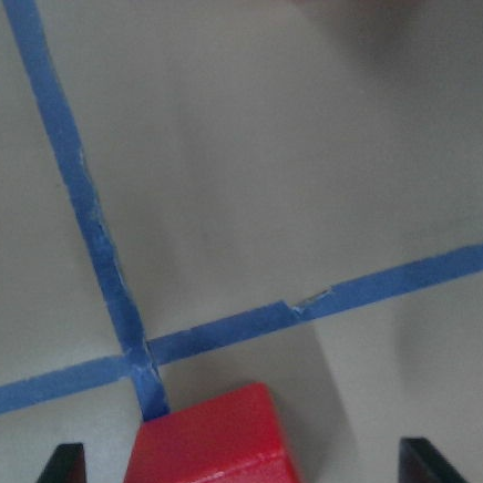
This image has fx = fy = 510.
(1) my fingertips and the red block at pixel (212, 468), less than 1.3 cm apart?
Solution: no
